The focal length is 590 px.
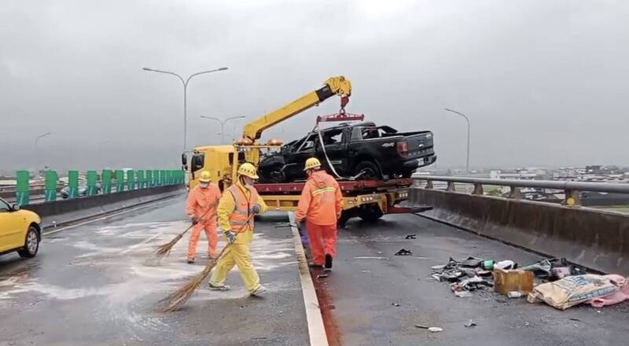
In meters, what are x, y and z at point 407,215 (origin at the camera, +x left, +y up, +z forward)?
(-2.97, -1.36, 18.81)

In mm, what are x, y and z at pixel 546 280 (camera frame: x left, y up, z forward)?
(-3051, -1414, 7789)

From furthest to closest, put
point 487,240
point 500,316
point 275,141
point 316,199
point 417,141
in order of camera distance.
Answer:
1. point 275,141
2. point 417,141
3. point 487,240
4. point 316,199
5. point 500,316

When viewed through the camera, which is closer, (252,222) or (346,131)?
(252,222)

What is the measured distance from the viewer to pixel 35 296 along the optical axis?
7555 mm

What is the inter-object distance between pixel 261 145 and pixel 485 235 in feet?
28.1

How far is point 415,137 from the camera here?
15.2 m

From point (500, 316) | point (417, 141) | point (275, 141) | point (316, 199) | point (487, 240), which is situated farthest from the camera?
point (275, 141)

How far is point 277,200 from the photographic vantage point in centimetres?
1686

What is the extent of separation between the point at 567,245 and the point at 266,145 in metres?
11.5

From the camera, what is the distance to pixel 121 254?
441 inches

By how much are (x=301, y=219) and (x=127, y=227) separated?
942 cm

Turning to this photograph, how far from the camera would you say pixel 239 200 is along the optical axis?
24.2ft

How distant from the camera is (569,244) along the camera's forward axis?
9.04 metres

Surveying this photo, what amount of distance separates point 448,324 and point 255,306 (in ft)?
7.27

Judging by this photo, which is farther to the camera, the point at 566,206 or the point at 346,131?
the point at 346,131

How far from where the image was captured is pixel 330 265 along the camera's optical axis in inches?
355

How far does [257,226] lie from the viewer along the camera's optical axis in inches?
632

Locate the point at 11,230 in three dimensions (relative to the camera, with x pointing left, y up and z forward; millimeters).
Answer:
(5159, -970, 10062)

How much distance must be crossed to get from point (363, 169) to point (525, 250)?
5874mm

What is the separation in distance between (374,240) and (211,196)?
13.1 ft

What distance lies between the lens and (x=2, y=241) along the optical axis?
31.9 feet

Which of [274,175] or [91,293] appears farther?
[274,175]
